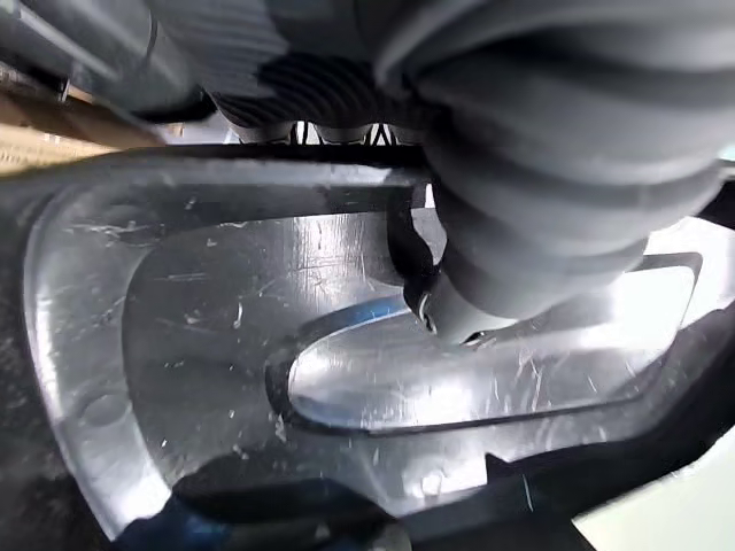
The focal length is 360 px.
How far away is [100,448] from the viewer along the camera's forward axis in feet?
0.369

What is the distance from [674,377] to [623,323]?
0.176 feet

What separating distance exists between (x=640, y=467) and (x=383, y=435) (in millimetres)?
137

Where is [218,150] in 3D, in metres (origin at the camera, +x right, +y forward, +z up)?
(-0.037, 0.083, 0.034)

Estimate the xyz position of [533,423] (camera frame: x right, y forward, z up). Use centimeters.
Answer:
(7.1, 16.4, -5.7)

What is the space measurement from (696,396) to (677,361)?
0.027 metres

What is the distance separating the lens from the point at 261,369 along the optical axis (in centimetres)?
12.0

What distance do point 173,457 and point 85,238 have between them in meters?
0.076

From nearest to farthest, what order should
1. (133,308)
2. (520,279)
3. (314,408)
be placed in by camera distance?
1. (520,279)
2. (133,308)
3. (314,408)

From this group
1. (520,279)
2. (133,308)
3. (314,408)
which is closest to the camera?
(520,279)

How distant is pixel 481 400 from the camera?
15.3cm

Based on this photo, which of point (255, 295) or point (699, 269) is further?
point (699, 269)

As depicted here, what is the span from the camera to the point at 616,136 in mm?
45

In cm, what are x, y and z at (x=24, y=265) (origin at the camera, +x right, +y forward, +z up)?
(-8.4, 8.5, 0.8)

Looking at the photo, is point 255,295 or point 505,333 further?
point 505,333

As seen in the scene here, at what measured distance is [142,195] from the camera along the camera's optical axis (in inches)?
3.45

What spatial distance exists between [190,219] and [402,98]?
0.062 metres

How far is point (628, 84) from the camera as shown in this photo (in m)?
0.041

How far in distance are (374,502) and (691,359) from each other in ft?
0.563

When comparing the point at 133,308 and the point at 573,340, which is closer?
the point at 133,308

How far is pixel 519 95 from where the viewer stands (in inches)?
1.84

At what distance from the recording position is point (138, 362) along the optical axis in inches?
4.30

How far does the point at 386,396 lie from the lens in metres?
0.138
